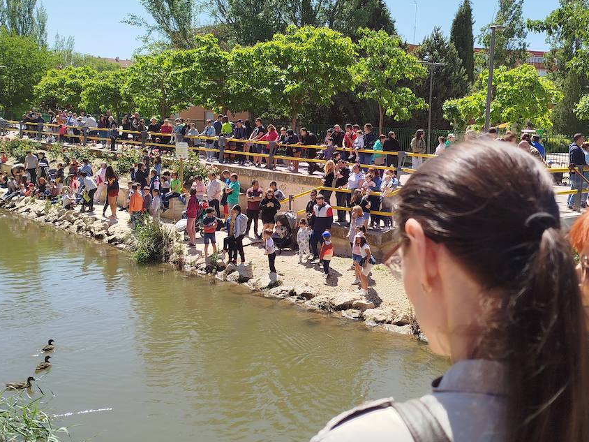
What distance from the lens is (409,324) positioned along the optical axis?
11088mm

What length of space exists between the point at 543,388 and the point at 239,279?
43.3 feet

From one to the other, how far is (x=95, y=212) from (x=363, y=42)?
1292 centimetres

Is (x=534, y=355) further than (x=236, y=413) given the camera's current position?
No

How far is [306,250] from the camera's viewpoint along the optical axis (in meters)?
14.1

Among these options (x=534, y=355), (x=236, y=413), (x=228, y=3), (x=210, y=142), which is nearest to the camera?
(x=534, y=355)

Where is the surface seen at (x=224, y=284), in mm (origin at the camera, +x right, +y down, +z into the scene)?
(-1447, 1323, 13980)

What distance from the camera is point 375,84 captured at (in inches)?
1044

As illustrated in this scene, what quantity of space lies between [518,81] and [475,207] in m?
27.1

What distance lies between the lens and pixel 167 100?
102 feet

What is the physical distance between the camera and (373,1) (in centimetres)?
3375

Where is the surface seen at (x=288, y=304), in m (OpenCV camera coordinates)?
(-0.10, 1.58, 12.54)

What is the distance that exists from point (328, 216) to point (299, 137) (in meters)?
6.66

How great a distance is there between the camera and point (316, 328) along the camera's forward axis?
11375 mm

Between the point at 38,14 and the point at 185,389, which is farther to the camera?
the point at 38,14

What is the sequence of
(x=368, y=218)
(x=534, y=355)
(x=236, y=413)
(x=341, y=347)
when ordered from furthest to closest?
(x=368, y=218) > (x=341, y=347) > (x=236, y=413) > (x=534, y=355)

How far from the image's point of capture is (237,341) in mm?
10852

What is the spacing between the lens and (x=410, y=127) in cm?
3201

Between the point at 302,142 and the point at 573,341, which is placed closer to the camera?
the point at 573,341

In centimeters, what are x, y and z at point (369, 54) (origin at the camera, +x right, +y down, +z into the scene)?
(333, -736, 2870)

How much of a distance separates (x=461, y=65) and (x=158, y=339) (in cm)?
2671

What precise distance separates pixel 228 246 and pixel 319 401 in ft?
20.4

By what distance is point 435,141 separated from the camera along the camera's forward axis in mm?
30450
